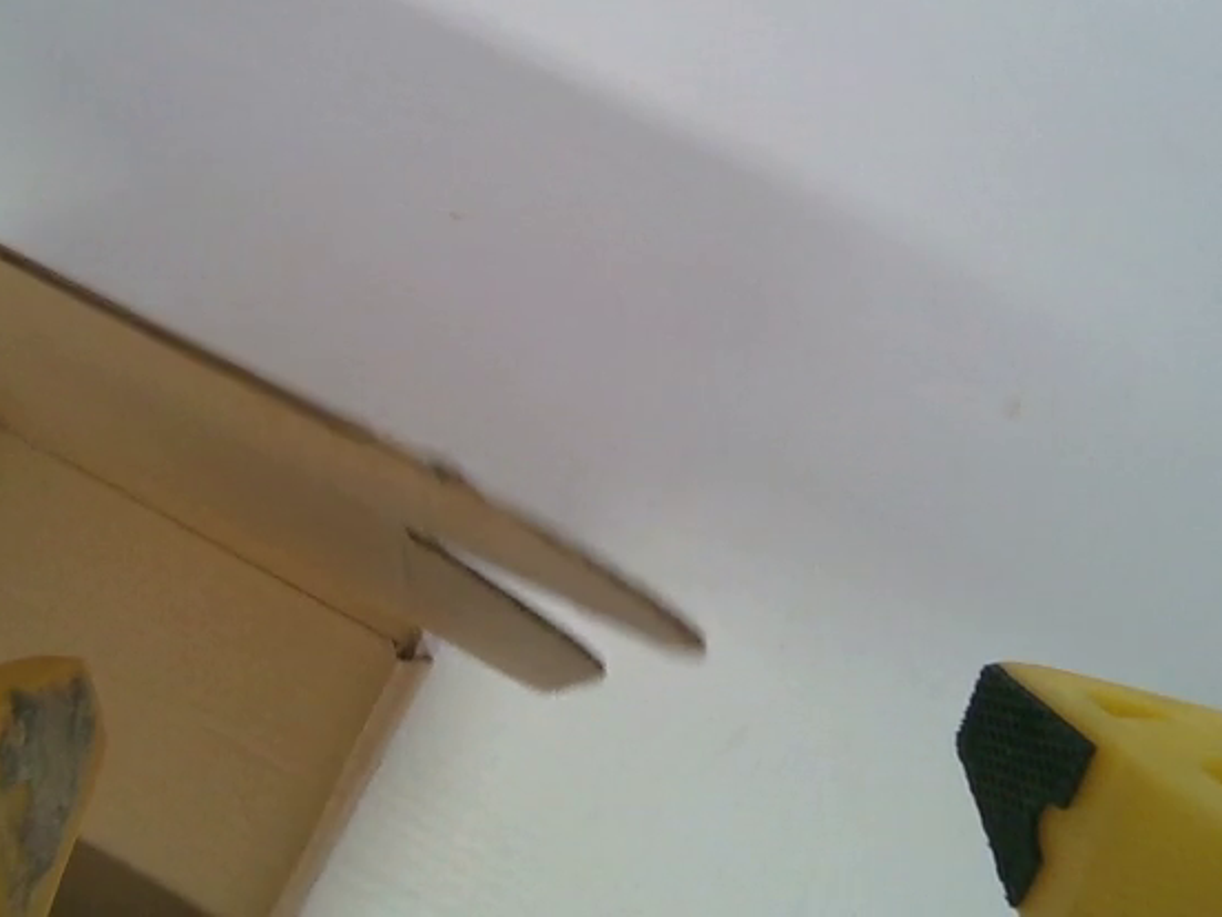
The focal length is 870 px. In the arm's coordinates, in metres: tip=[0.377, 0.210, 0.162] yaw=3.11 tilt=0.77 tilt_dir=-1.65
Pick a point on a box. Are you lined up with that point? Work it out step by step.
Box: at (56, 479)
Spot straight below the gripper: (513, 685)
Offset right in the picture ≈ -0.131 m
Offset up in the picture ≈ 0.056 m
Picture right, in the arm's axes = (cos(yaw), sin(yaw)) = (cos(3.11), sin(3.11)) = (-1.000, 0.032)
Picture up, in the arm's axes = (-sin(yaw), cos(yaw)) = (-0.032, -1.000)
Move = offset right × picture right + offset up × picture up = -0.131 × (-1.000, 0.032) + 0.056 × (-0.032, -1.000) = (0.129, -0.060) m
Goal = tip + move = (0.377, 0.210) + (0.129, -0.060) = (0.506, 0.150) m
Distance to move = √(0.129² + (-0.060)²) = 0.142 m
Lined up (within 0.02 m)? 0.142 ≥ 0.02, so no
